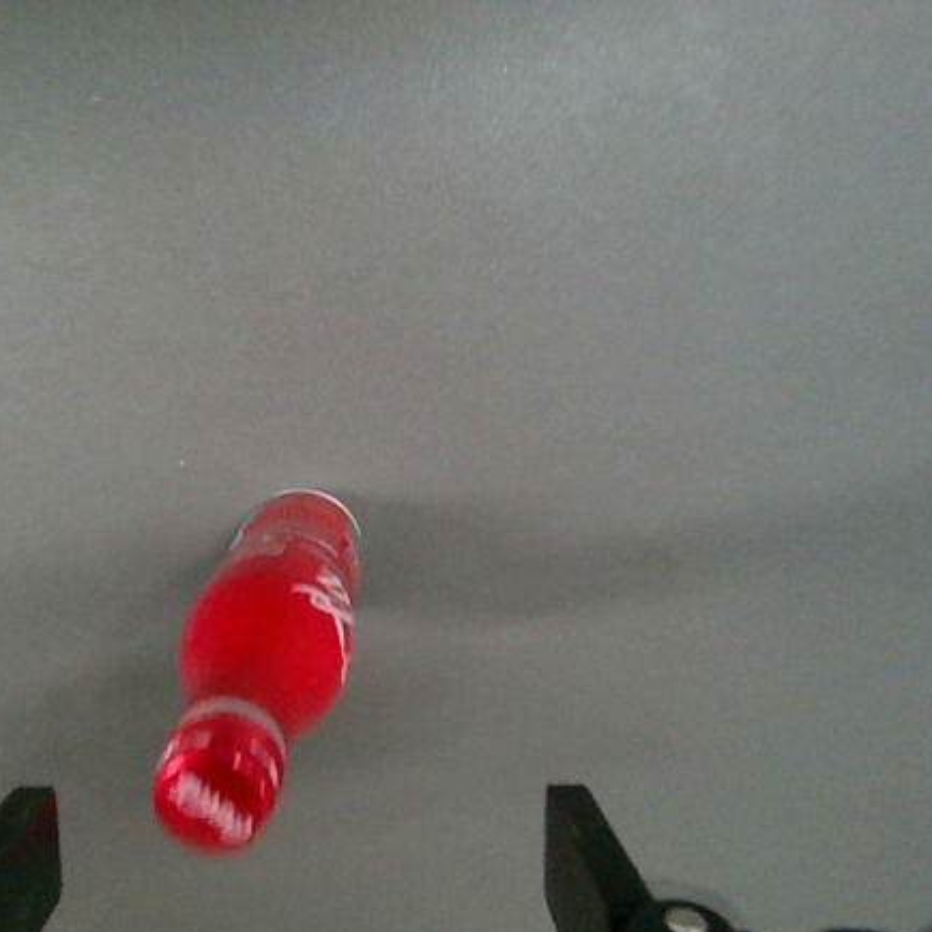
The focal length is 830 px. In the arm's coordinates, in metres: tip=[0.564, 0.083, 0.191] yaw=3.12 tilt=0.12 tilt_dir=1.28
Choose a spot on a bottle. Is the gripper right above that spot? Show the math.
Bottle: pixel (265, 643)
Going straight down, the gripper lands at: (314, 670)
Error right in the picture ≈ -0.012 m
Error up in the picture ≈ 0.008 m
Picture right, in the arm's axes = (cos(yaw), sin(yaw)) = (cos(3.12), sin(3.12)) = (-1.000, 0.022)
Picture up, in the arm's axes = (-sin(yaw), cos(yaw)) = (-0.022, -1.000)
Move = error right · picture right + error up · picture up = -0.012 · (-1.000, 0.022) + 0.008 · (-0.022, -1.000) = (0.012, -0.008) m
New position = tip + move = (0.564, 0.083) + (0.012, -0.008) = (0.576, 0.075) m
Distance to move = √(0.012² + (-0.008)²) = 0.014 m
Lined up (within 0.02 m)? 0.014 < 0.02, so yes
